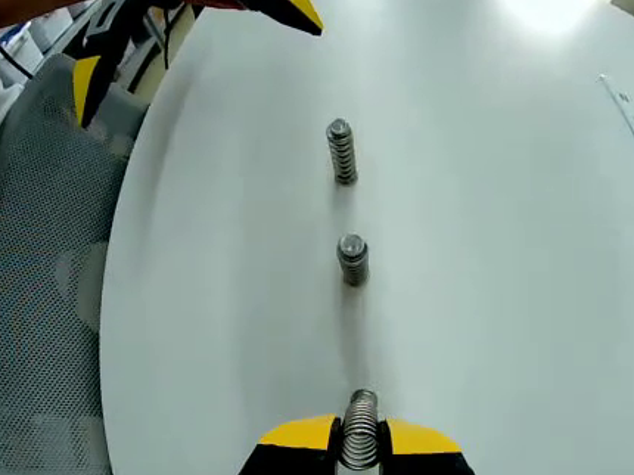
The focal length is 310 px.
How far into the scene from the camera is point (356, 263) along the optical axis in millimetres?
153

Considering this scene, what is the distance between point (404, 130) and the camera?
0.777ft

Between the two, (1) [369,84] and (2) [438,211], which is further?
(1) [369,84]

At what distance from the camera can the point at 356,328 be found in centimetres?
18.8

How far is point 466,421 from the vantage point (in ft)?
0.507

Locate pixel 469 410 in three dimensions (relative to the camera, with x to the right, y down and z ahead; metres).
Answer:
(0.094, 0.108, 0.157)

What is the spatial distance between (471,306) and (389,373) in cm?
6.9

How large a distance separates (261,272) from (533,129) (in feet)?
0.863

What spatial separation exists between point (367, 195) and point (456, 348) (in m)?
0.121

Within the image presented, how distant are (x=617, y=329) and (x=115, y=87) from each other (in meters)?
0.542

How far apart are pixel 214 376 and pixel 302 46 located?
0.326 meters

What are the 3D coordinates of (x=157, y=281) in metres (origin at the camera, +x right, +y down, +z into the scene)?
(-0.127, 0.031, 0.222)

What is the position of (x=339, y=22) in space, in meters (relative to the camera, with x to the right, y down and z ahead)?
(0.019, -0.258, 0.311)

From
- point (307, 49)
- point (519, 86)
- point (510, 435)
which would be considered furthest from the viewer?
point (307, 49)

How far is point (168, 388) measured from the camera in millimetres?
191

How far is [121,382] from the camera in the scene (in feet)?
0.648

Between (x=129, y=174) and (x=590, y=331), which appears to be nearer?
(x=590, y=331)

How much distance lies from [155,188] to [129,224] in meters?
0.041

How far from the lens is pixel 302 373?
18.2cm

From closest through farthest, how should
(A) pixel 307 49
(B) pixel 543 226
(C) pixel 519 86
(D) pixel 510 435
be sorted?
1. (D) pixel 510 435
2. (B) pixel 543 226
3. (C) pixel 519 86
4. (A) pixel 307 49

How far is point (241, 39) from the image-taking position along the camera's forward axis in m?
0.326

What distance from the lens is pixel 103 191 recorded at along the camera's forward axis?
277mm

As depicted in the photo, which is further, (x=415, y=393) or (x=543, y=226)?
(x=543, y=226)
